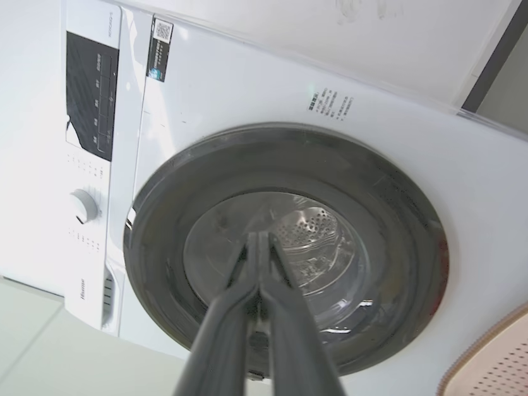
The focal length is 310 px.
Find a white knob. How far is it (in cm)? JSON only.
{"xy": [83, 206], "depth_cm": 49.6}
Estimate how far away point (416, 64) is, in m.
0.855
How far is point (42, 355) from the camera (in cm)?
121.9
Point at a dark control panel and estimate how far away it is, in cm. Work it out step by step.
Location: (91, 95)
Opposite edges: (89, 152), (92, 40)
Span in pixels = √((92 - 89)² + (152 - 40)²) = 112 px
Real span ≈ 15.1 cm
Depth = focal length × real span / span in pixels = 310 × 15.1 / 112 = 41.8 cm
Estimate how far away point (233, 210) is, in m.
0.513
